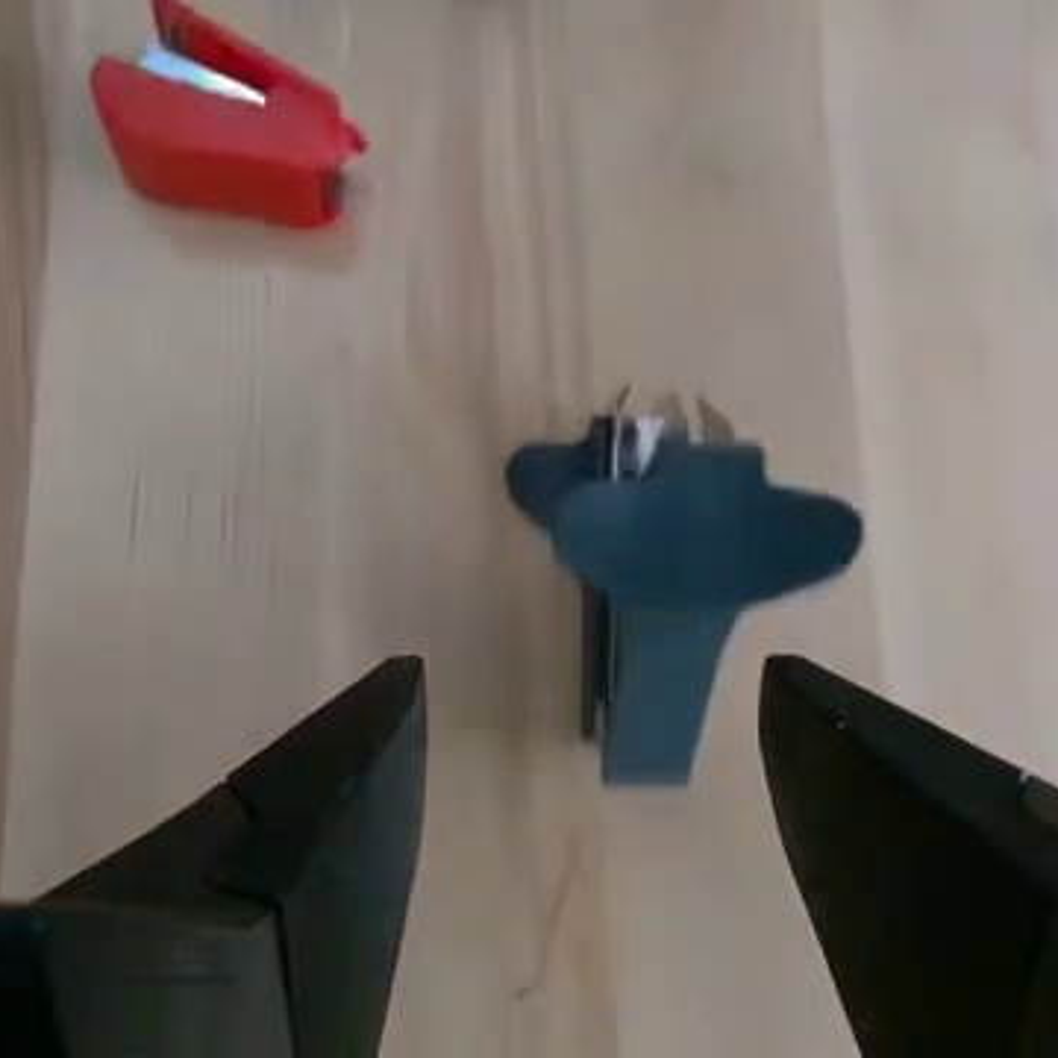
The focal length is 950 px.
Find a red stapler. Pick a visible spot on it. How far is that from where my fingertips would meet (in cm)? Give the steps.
Where the fingertips would meet: pixel (608, 690), depth ≈ 10.9 cm
Red stapler: pixel (236, 136), depth ≈ 14.3 cm
Forward = object depth − fingertip depth = 14.3 − 10.9 = 3.4 cm
Right of the fingertips ≈ -5.3 cm
Down from the fingertips ≈ -7.8 cm
Straight-line distance = √(forward² + right² + down²) = √(3.4² + (-5.3)² + (-7.8)²) = 10.0 cm
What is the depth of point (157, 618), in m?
0.140
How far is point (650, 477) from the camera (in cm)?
10.9
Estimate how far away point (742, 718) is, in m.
0.149
